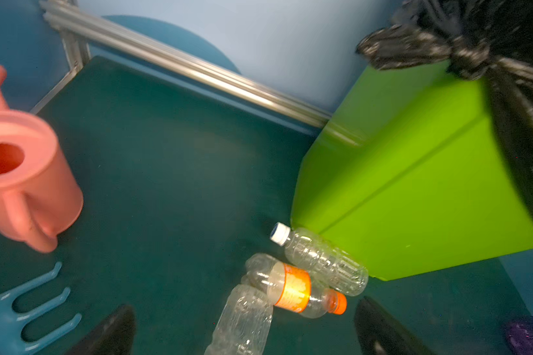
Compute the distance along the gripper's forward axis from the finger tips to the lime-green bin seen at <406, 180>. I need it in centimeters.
Approx. 16.1 cm.

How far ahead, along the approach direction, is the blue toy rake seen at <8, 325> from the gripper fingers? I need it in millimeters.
Approx. 84 mm.

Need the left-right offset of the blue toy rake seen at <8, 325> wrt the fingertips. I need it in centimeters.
24.4 cm left.

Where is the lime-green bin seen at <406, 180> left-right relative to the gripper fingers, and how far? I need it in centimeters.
19.2 cm right.

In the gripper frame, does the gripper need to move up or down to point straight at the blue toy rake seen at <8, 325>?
Down.

